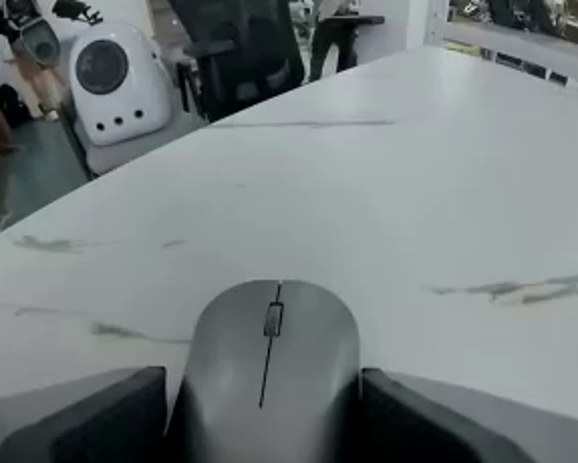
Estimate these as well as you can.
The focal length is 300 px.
Depth check: which is nearer the camera, the spot at (156, 357) or the spot at (131, 284)?
Answer:
The spot at (156, 357)
The smooth grey oval mouse at (264, 399) is how far from the camera?
Answer:
Around 8.7 centimetres
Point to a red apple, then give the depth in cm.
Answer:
I can't spot any red apple.
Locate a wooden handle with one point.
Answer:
I can't spot any wooden handle.
